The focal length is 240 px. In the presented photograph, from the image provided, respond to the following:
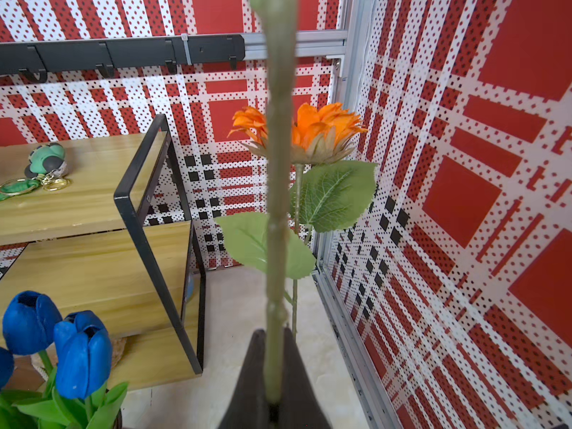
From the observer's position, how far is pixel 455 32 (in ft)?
0.81

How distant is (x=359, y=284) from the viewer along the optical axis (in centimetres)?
52.0

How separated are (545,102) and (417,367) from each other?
1.134ft

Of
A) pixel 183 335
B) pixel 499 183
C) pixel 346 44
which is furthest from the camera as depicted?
pixel 346 44

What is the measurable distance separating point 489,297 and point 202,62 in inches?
16.96

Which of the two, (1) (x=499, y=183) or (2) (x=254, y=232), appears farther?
(1) (x=499, y=183)

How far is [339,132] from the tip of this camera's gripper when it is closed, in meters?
0.13

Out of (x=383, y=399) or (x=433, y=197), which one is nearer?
(x=433, y=197)

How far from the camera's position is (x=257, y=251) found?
0.20 metres

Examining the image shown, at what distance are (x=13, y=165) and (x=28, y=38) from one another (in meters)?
0.16

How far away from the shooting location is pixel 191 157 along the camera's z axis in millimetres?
454

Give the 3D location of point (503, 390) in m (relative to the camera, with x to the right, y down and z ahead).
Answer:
(0.214, 0.162, 0.255)

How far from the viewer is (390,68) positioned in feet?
1.12

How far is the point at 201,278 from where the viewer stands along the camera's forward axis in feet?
1.84

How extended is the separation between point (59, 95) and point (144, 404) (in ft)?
1.58

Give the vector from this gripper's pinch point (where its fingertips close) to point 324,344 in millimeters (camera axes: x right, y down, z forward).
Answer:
(80, 188, 386)

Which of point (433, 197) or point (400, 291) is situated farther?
point (400, 291)

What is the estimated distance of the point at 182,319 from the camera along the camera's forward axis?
0.33 m

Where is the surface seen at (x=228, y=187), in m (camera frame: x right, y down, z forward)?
(-0.126, -0.057, 0.517)

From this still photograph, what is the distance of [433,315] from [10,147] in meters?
0.62

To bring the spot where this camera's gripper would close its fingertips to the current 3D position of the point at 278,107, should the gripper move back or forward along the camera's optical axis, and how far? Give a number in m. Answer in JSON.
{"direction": "back", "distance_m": 0.050}

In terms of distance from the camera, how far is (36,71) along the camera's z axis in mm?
281

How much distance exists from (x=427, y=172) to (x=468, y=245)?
8.9 cm

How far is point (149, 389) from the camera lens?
40.7 cm

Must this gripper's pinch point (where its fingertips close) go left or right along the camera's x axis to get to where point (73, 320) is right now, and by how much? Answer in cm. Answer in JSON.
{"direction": "left", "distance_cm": 16.8}

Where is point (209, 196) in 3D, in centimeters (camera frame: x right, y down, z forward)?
(-16.9, -3.8, 52.0)

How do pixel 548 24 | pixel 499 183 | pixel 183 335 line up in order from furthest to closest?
1. pixel 183 335
2. pixel 499 183
3. pixel 548 24
